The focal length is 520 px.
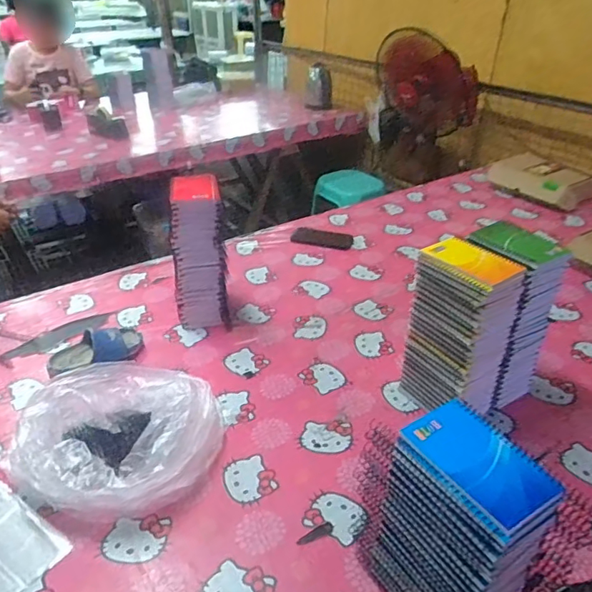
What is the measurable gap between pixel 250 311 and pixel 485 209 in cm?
101.5

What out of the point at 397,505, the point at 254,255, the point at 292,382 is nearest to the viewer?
the point at 397,505

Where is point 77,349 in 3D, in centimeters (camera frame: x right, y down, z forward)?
(-43.8, 10.8, 104.4)

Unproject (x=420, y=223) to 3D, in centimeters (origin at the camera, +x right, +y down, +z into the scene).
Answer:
(40.0, -23.3, 166.8)

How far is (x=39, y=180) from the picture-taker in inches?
79.72

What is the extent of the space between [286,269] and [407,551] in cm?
87.9

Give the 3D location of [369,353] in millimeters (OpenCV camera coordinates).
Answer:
(151, 119, 1072)

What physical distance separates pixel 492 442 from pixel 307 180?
253.6 centimetres

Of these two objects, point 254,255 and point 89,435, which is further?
point 254,255

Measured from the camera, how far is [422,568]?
56.2 centimetres

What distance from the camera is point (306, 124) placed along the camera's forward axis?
2.670 metres

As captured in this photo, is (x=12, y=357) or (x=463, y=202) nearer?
(x=12, y=357)

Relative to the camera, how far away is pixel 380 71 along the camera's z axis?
8.047ft

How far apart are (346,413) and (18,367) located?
64.2 centimetres

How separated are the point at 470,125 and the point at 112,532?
7.647 feet

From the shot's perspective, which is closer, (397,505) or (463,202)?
(397,505)

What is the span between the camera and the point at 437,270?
0.794 meters

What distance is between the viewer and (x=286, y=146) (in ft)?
9.024

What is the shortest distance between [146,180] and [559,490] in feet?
8.376

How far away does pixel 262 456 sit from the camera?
2.744ft

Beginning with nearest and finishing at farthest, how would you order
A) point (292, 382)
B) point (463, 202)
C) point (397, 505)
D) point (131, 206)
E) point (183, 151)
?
point (397, 505)
point (292, 382)
point (463, 202)
point (183, 151)
point (131, 206)

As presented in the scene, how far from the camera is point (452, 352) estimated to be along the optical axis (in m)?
0.825

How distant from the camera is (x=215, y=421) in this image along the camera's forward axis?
83.6 centimetres
